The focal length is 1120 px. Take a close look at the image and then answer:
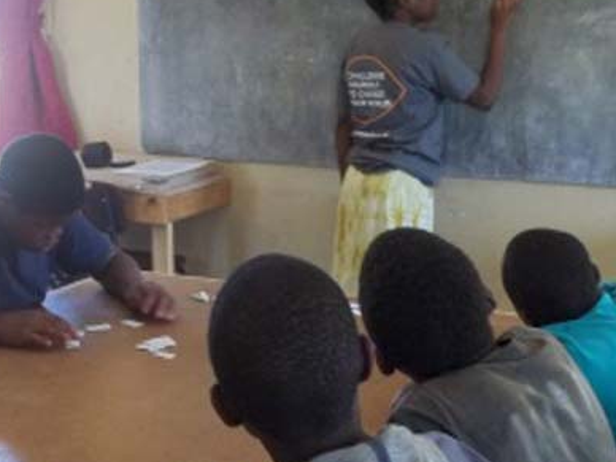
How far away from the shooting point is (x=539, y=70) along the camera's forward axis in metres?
3.90

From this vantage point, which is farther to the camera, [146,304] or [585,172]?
[585,172]

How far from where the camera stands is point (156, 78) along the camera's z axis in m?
4.67

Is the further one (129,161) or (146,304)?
(129,161)

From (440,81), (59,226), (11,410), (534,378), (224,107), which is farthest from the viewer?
(224,107)

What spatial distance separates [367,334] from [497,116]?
260 centimetres

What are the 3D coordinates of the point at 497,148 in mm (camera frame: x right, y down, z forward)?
(679, -297, 4042)

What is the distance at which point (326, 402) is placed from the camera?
44.0 inches

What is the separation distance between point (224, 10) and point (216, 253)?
101 centimetres

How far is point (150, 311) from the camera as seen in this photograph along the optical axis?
243cm

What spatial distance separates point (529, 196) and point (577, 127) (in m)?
0.31

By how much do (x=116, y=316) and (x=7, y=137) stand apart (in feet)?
8.64

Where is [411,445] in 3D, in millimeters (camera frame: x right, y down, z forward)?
(97, 200, 1050)

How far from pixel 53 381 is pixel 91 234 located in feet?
2.24

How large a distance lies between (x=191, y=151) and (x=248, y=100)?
1.19 feet

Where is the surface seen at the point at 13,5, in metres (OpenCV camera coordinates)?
(-1.27, -0.97, 4.74)

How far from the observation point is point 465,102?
3858 millimetres

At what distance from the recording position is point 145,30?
4645mm

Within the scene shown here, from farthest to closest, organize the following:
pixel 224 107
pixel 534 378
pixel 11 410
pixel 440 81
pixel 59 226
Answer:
pixel 224 107
pixel 440 81
pixel 59 226
pixel 11 410
pixel 534 378

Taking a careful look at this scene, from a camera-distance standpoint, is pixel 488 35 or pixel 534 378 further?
pixel 488 35

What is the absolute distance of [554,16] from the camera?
3.85 m

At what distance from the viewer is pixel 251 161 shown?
4.56m

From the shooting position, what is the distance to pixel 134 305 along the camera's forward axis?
2480 millimetres
